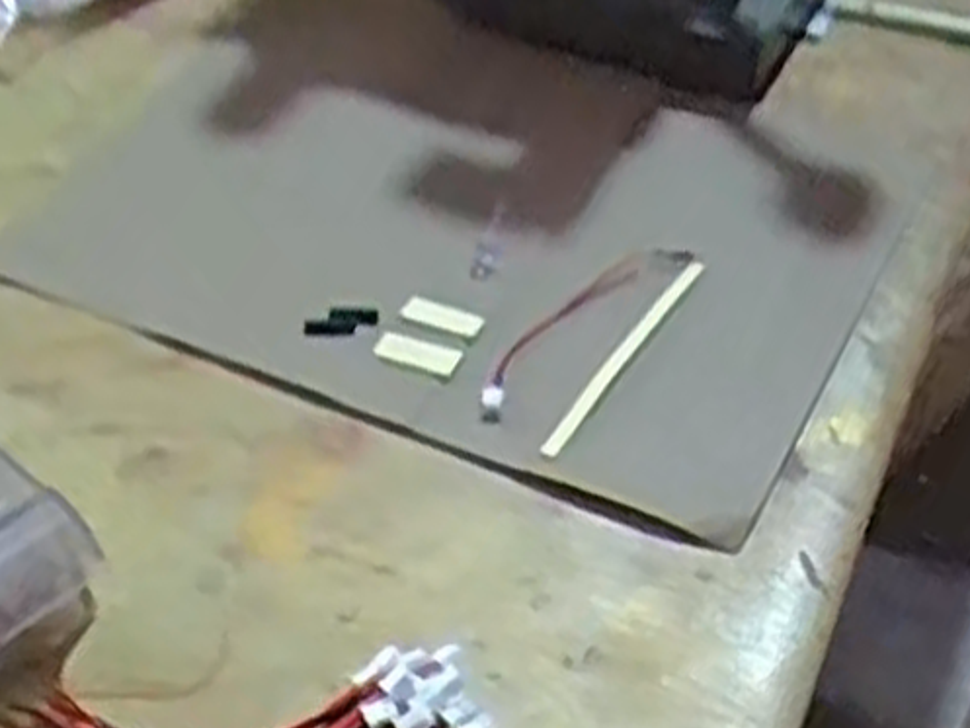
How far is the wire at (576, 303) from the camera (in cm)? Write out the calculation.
Edges: (480, 419), (688, 250)
Physical span ~ 8.8 cm
Apparent span = sqrt((688 - 480)**2 + (419 - 250)**2) = 268 px
Focal length ~ 1460 px
Distance = focal length * physical span / apparent span = 1460 * 8.8 / 268 = 47.9 cm
